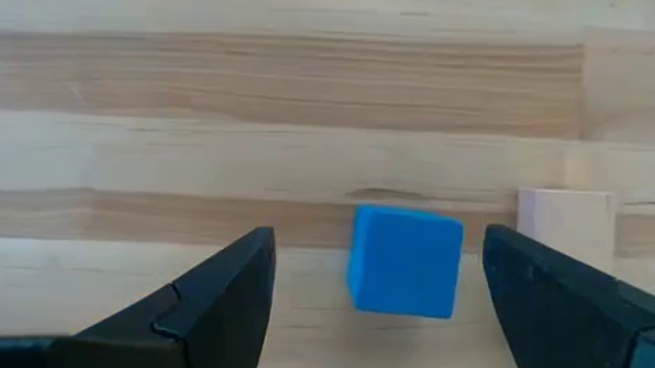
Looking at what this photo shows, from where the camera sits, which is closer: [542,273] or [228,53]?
[542,273]

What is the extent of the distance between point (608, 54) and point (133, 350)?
0.620 ft

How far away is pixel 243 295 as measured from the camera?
0.271 feet

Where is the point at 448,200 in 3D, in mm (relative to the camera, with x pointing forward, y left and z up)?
(166, -46, -6)

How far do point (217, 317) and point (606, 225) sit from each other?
0.149m

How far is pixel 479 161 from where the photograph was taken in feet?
0.546

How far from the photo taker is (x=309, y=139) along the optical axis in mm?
164

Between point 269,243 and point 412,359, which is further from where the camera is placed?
point 412,359

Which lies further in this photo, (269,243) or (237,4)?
(237,4)

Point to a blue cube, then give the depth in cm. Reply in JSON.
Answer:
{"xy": [406, 261], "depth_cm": 13.5}

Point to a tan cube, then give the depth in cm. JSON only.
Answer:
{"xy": [564, 221], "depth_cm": 15.9}

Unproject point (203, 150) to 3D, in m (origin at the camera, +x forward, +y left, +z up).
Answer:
(0.163, 0.045, 0.012)

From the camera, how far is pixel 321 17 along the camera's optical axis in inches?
6.44

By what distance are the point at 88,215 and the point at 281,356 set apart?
86 mm

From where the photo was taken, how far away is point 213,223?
164 millimetres

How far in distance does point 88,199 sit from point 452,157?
0.133 m

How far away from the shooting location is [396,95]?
0.541 feet

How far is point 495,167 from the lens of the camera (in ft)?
0.547

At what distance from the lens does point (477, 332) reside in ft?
0.549
